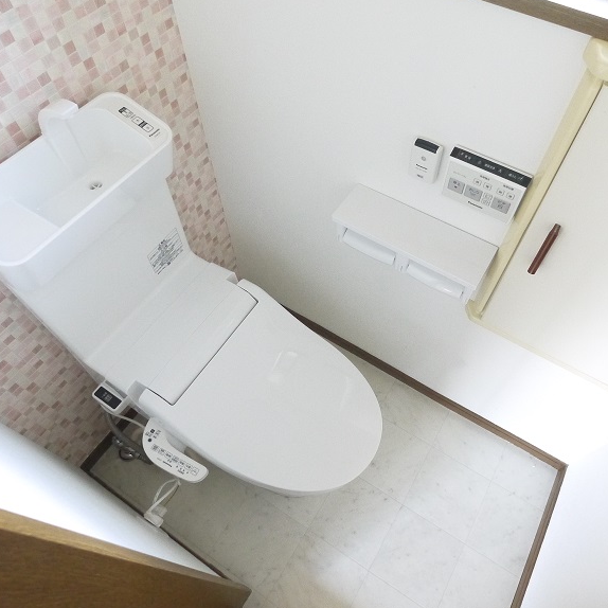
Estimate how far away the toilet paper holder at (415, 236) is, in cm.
99.7
